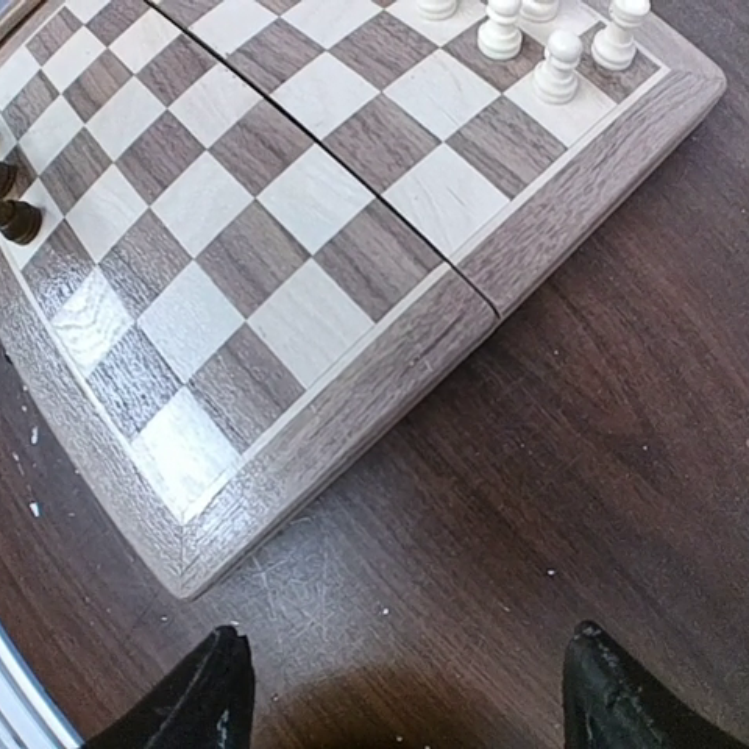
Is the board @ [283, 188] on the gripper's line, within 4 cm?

nope

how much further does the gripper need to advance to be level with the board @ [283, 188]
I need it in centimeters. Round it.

12

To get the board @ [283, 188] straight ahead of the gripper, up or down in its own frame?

up

